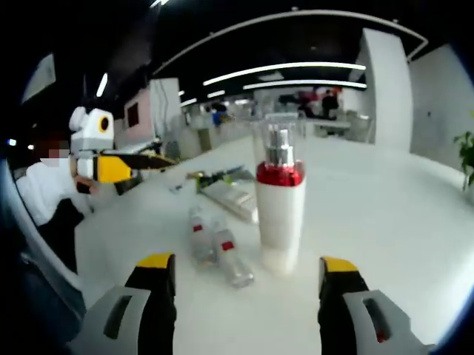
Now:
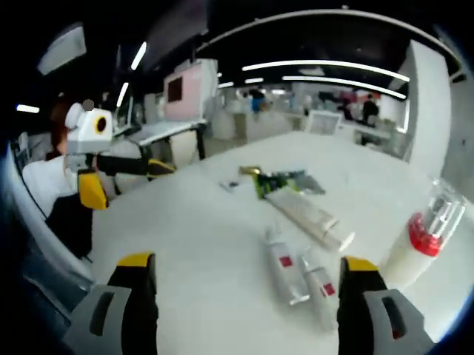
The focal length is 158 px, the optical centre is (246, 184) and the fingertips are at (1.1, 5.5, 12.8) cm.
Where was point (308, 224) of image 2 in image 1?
[228, 203]
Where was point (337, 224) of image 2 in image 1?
[251, 198]
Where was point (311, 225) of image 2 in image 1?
[229, 203]
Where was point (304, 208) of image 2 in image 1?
[225, 192]
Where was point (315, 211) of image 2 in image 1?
[234, 193]
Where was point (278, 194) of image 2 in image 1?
[211, 187]
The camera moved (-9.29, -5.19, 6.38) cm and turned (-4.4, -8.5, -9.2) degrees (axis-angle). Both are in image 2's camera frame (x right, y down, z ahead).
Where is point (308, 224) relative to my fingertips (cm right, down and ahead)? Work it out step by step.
In image 1: (228, 203)
Lens distortion: too large to triangulate
Estimated depth: about 23.4 cm
Right of the camera: about 10.0 cm
Down from the camera: about 6.4 cm
From the fingertips = (right, down, depth) - fingertips = (10.0, 6.4, 23.4) - (1.1, 5.5, 12.8) = (8.9, 0.9, 10.6) cm
If I closed now, would that point be between the fingertips? no
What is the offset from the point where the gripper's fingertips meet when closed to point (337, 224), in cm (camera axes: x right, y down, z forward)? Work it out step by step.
In image 1: (251, 198)
Lens distortion: too large to triangulate
Estimated depth: about 20.6 cm
Right of the camera: about 13.8 cm
Down from the camera: about 6.1 cm
From the fingertips = (right, down, depth) - fingertips = (13.8, 6.1, 20.6) - (1.1, 5.5, 12.8) = (12.7, 0.6, 7.8) cm
If I closed now, would that point be between the fingertips? no
